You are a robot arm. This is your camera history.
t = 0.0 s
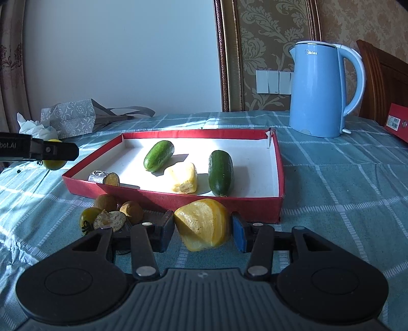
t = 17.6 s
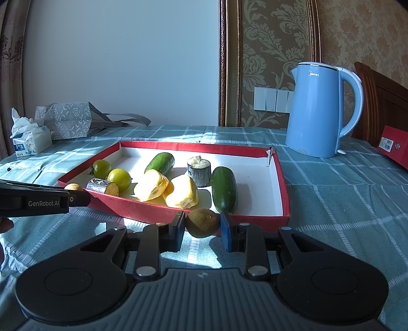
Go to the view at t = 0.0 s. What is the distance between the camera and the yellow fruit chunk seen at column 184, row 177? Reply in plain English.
The depth is 22.8 cm.
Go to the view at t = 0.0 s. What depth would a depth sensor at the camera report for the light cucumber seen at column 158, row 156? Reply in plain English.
Around 28.6 cm.
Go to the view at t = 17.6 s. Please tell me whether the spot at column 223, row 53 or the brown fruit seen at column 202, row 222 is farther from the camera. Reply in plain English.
The spot at column 223, row 53, by depth.
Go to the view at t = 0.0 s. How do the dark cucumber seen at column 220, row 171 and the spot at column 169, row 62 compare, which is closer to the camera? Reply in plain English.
The dark cucumber seen at column 220, row 171, it seems.
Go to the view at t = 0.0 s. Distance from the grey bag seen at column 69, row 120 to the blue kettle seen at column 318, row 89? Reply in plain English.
Straight line: 76.0 cm.
